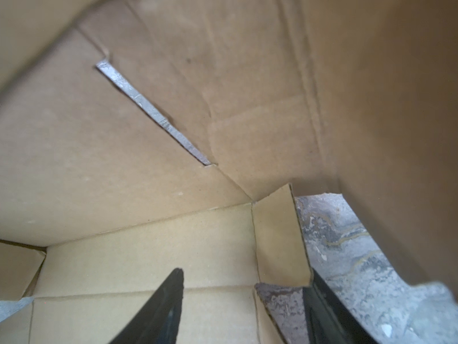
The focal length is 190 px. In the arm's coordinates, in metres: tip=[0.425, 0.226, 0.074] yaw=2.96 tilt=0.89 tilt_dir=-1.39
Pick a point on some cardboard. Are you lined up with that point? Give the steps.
Cardboard: at (13, 274)
Spot straight below the gripper: (258, 271)
Gap right in the image ≈ -0.267 m
Gap up in the image ≈ -0.013 m
Image right, in the arm's axes = (cos(yaw), sin(yaw)) = (cos(2.96), sin(2.96)) = (-0.984, 0.181)
Image up, in the arm's axes = (-sin(yaw), cos(yaw)) = (-0.181, -0.984)
Move = gap right * image right + gap up * image up = -0.267 * (-0.984, 0.181) + (-0.013) * (-0.181, -0.984) = (0.265, -0.036) m
New position = tip + move = (0.425, 0.226) + (0.265, -0.036) = (0.690, 0.190) m
Distance to move = sqrt(0.265^2 + (-0.036)^2) = 0.267 m
Lined up (within 0.02 m)? 0.267 >= 0.02, so no
